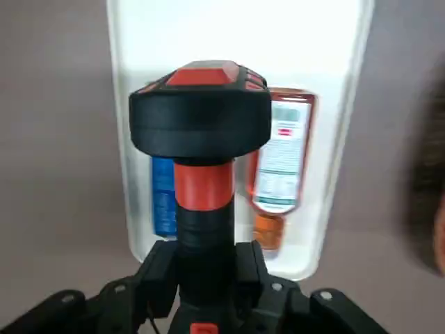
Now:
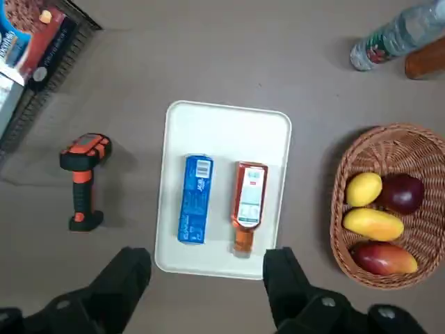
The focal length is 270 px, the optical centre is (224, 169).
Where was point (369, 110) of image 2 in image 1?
out of view
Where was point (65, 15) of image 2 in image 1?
out of view
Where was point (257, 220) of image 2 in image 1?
[292, 200]
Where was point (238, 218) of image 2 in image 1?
[257, 198]
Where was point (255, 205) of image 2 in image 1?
[289, 175]
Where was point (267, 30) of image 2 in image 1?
out of view
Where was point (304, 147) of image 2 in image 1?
[395, 50]
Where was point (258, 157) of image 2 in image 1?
[296, 77]
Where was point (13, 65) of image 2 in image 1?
out of view
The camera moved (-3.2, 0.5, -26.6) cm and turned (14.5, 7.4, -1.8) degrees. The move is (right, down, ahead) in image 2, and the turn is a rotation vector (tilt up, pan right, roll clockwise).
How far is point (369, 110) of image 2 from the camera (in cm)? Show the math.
In image 1: out of view, so can't triangulate
Depth ≈ 57.8 cm
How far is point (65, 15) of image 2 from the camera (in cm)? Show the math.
In image 1: out of view, so can't triangulate
Depth ≈ 49.9 cm
